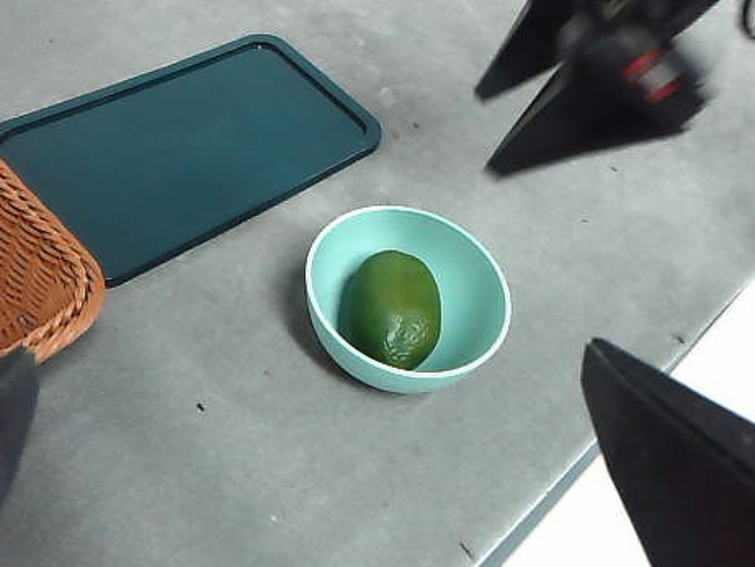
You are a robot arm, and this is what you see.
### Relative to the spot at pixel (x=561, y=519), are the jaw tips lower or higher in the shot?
higher

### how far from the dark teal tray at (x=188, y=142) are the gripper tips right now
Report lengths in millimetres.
444mm

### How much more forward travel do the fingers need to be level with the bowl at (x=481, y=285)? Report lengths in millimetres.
298mm

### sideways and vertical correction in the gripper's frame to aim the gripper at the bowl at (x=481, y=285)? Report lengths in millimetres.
102mm right, 144mm down

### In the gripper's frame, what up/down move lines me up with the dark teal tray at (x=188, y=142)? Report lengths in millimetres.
93mm down

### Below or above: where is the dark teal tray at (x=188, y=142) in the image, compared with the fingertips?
above

